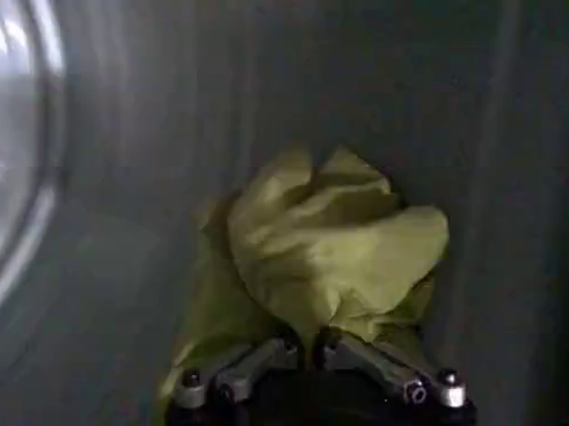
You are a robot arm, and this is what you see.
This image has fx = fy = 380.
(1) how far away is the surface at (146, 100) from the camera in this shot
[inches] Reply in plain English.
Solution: Seen from the camera, the surface at (146, 100) lies at a depth of 16.0 inches.
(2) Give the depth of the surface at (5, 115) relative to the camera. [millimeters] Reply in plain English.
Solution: Along the camera's viewing axis, the surface at (5, 115) is 422 millimeters out.
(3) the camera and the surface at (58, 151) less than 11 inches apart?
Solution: no
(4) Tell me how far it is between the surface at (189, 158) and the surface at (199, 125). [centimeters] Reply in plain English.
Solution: The surface at (199, 125) lies at a distance from the surface at (189, 158) of about 3.4 centimeters.
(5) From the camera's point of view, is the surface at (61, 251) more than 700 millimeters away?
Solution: no
